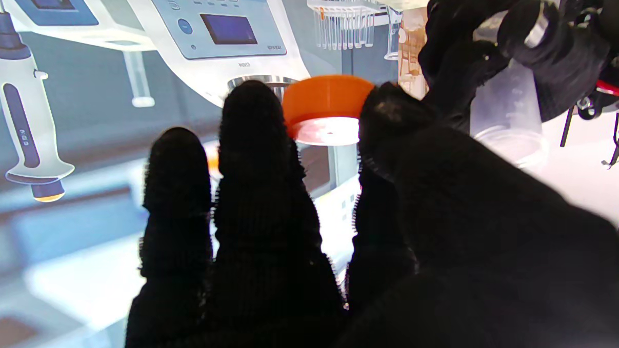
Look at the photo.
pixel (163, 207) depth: 9 cm
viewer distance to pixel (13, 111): 38 cm
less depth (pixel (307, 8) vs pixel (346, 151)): pixel (307, 8)
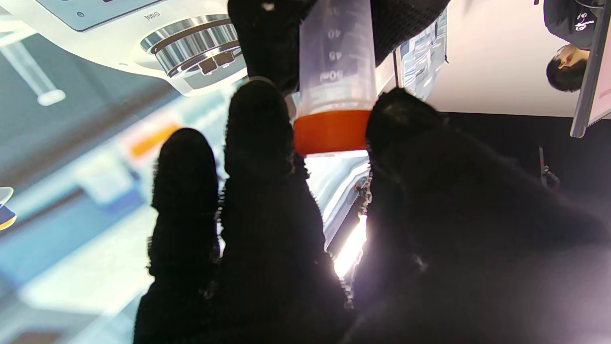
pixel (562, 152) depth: 292 cm
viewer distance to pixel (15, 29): 42 cm
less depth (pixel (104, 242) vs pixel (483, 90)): pixel (104, 242)
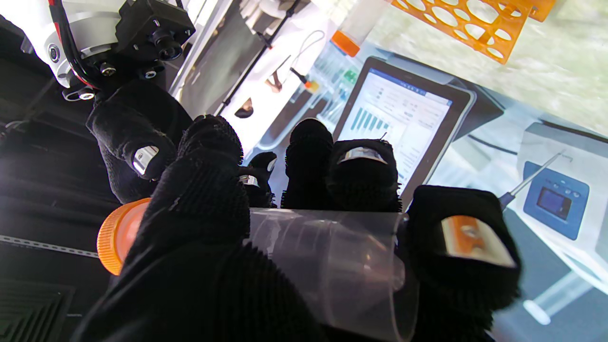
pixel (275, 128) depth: 111 cm
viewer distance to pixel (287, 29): 136 cm
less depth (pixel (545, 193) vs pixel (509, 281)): pixel (509, 281)
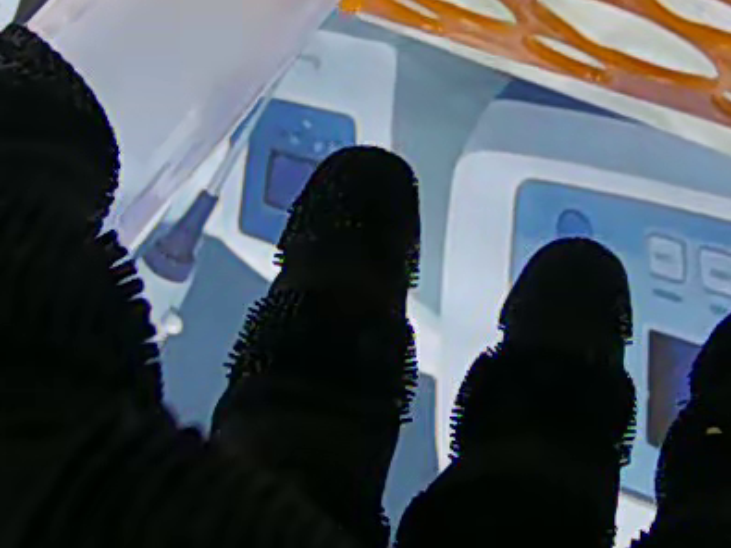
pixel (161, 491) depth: 6 cm
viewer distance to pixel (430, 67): 70 cm
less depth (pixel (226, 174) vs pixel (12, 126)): pixel (12, 126)
